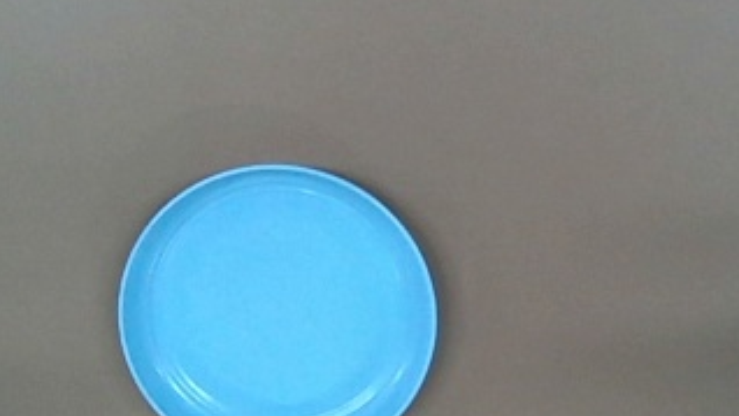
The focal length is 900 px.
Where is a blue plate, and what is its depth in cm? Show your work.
Pixel: (280, 298)
Edge pixels: (119, 316), (435, 316)
Size in the image = 435 - 119 = 316 px
Physical size ≈ 19.9 cm
Depth = focal length × physical size / size in the image = 900 × 19.9 / 316 = 56.7 cm
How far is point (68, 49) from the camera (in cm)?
55.2
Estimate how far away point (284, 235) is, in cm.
56.5
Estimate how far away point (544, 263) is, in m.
0.575
